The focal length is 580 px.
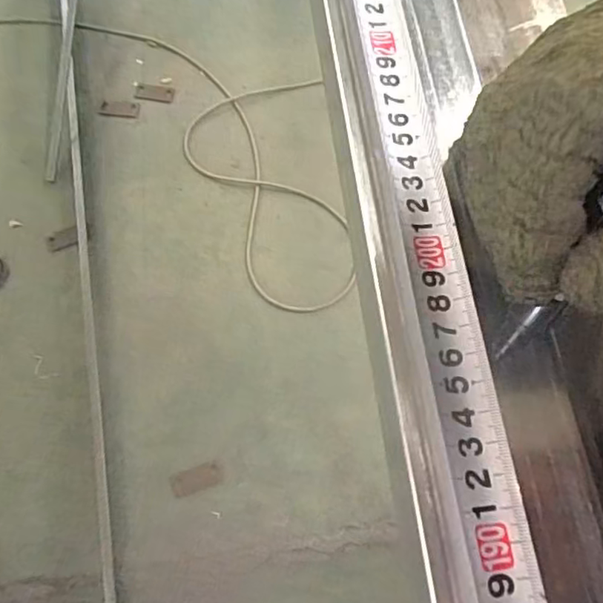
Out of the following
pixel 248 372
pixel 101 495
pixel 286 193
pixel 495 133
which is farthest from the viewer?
pixel 286 193

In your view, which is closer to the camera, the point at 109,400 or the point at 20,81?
the point at 109,400

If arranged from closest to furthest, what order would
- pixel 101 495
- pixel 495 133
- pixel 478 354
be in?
pixel 495 133 < pixel 478 354 < pixel 101 495

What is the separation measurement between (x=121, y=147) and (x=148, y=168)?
8.4 cm

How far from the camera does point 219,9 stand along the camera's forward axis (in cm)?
141.9

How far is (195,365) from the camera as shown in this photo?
3.650 ft

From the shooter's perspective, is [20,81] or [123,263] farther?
[20,81]

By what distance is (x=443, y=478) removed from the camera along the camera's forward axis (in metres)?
0.182

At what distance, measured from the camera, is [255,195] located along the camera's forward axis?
1244 mm

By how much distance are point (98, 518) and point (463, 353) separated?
965 millimetres

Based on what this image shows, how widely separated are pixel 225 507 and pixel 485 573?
91.0 centimetres

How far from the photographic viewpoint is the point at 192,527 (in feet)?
3.281

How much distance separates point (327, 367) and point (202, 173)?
0.503 metres

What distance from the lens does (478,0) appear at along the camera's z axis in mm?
352

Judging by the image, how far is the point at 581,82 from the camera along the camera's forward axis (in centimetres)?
13.8

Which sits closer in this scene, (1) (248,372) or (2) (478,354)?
(2) (478,354)

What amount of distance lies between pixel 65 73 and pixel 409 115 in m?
1.332

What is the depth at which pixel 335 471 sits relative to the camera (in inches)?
41.89

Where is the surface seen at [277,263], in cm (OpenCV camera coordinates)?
(-4.9, -7.8, 119.3)

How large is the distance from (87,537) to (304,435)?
0.414 meters

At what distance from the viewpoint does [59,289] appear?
1152 mm

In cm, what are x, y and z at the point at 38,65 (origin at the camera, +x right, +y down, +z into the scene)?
(-61.0, -54.7, 134.8)

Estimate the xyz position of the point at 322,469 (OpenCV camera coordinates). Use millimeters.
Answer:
(38, 307, 1063)
